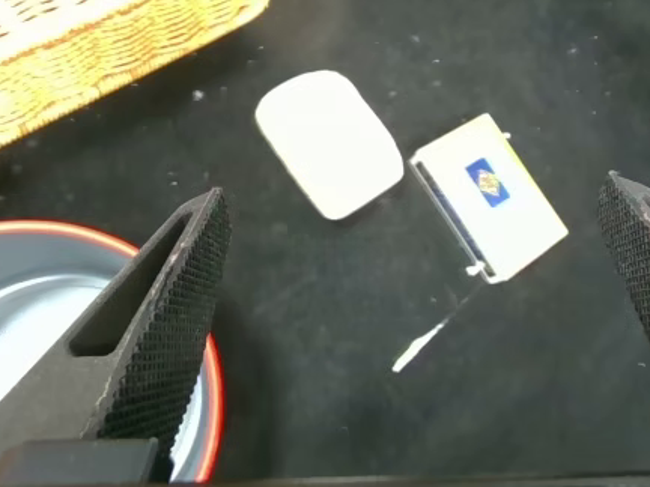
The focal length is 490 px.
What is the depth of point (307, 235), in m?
0.280
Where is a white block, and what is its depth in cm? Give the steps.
Position in the image: (321, 127)
Edge pixels: (289, 80), (371, 198)
Apparent span = √((371 − 289)² + (198 − 80)²) = 144 px
Actual span ≈ 8.5 cm
Distance from the camera = focal length × actual span ÷ apparent span = 490 × 8.5 ÷ 144 = 28.9 cm
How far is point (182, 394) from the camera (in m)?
0.090
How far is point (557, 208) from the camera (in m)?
0.340
